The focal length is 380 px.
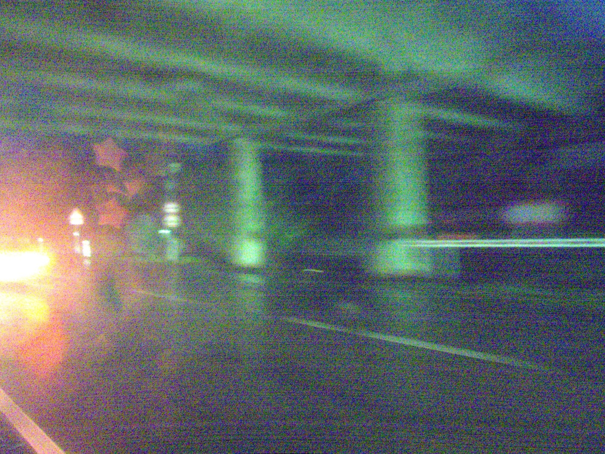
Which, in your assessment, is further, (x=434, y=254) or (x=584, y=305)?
(x=434, y=254)

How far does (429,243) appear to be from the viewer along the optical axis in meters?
10.1

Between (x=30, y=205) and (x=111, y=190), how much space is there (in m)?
15.6

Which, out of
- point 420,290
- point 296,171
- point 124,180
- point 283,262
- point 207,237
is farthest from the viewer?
point 124,180

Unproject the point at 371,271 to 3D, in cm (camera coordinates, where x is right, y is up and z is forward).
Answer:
(246, -152, 1362)

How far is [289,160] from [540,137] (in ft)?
50.3

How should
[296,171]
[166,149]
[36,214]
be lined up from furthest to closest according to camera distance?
1. [36,214]
2. [166,149]
3. [296,171]

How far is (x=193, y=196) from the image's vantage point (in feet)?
90.5

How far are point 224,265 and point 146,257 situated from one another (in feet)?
18.4

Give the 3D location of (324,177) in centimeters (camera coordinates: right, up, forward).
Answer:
(154, 344, 2686)

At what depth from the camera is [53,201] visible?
3564cm

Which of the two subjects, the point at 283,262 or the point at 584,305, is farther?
the point at 283,262

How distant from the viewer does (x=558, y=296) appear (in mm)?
8003

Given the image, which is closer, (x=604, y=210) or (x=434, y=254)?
(x=604, y=210)

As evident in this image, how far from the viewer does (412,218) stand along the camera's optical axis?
11.4m

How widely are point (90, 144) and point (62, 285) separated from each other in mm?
33283

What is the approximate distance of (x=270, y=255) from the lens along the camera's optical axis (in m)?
20.0

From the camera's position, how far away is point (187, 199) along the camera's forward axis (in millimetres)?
30651

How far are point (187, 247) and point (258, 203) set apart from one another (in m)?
9.09

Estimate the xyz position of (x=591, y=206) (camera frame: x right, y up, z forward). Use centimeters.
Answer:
(593, 42, 805)

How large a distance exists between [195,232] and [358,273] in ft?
48.5

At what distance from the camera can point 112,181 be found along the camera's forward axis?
31.4 meters

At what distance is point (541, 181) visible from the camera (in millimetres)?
17248
